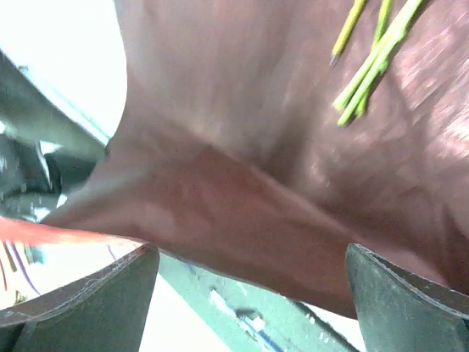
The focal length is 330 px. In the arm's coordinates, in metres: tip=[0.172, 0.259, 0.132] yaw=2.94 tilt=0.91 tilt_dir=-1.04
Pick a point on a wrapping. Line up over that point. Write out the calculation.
Wrapping: at (231, 170)
Spot straight below the gripper: (359, 203)
Gap right in the picture ≈ -0.113 m
Gap up in the picture ≈ 0.016 m
Picture right, in the arm's axes = (cos(yaw), sin(yaw)) = (cos(2.94), sin(2.94)) = (-0.980, 0.200)
Picture up, in the arm's axes = (-sin(yaw), cos(yaw)) = (-0.200, -0.980)
Move = gap right × picture right + gap up × picture up = -0.113 × (-0.980, 0.200) + 0.016 × (-0.200, -0.980) = (0.108, -0.038) m
Goal = tip + move = (0.172, 0.259) + (0.108, -0.038) = (0.280, 0.221) m
Length of the move = √(0.108² + (-0.038)²) = 0.114 m
Lined up already (within 0.02 m)? 0.114 ≥ 0.02, so no
